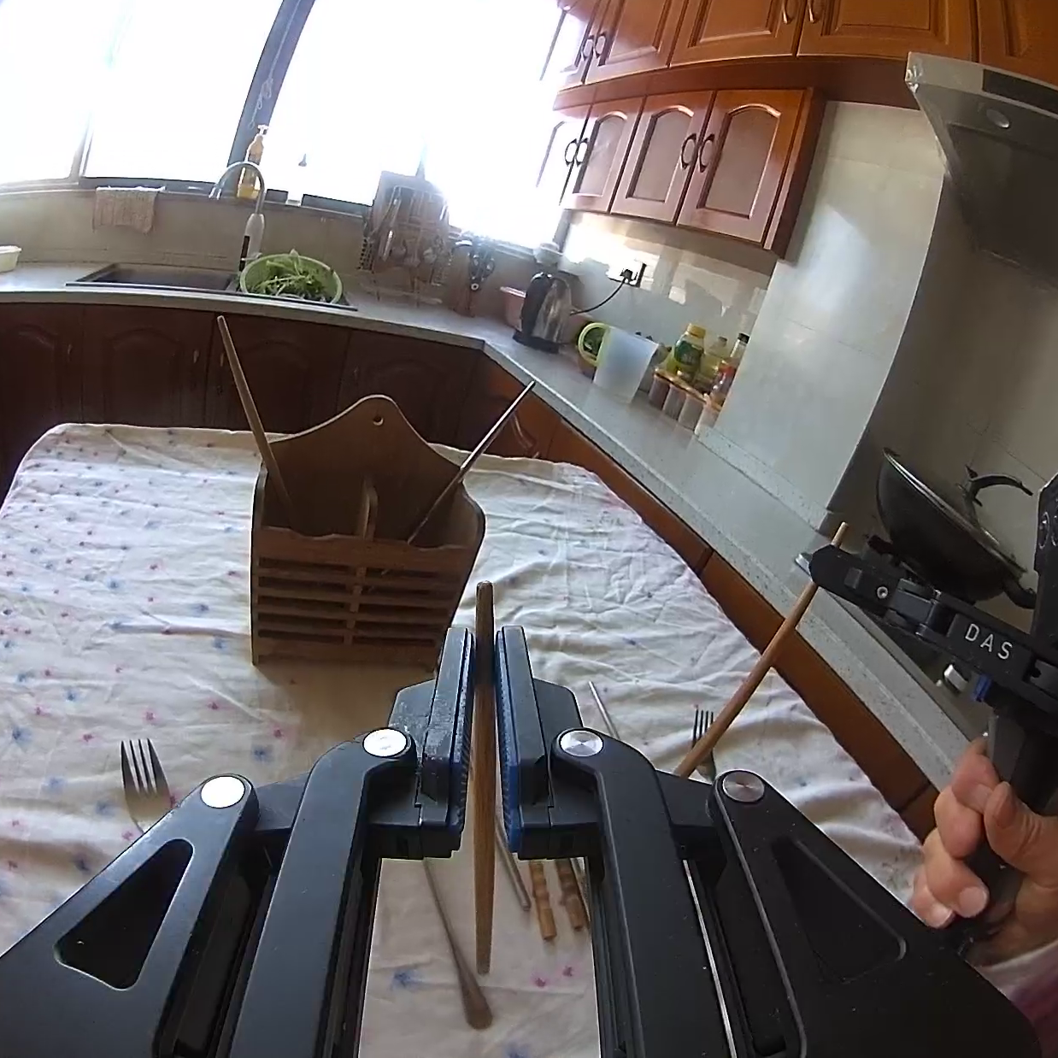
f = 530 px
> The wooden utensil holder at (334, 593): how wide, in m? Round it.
0.14 meters
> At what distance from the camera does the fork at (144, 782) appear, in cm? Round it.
23 centimeters
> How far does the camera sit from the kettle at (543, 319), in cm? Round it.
146 centimeters
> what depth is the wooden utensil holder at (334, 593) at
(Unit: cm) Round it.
33 centimeters
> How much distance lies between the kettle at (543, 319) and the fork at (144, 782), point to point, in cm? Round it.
147 centimeters
